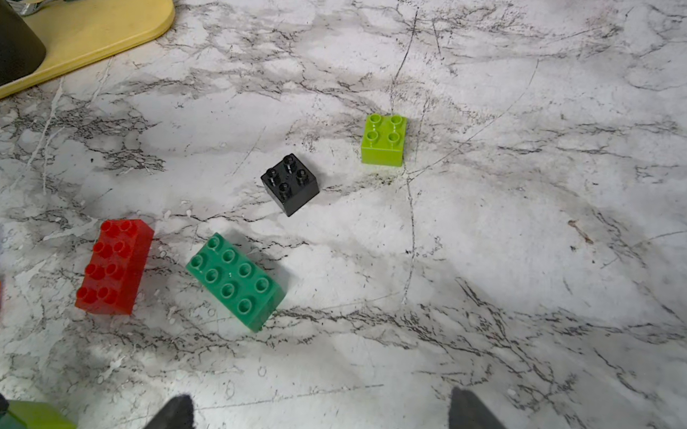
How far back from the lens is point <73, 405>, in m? 0.225m
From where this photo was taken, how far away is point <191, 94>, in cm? 35.4cm
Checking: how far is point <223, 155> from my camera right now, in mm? 313mm
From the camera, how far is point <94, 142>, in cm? 33.6cm
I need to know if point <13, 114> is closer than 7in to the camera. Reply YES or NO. NO
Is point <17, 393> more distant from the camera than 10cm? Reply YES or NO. YES
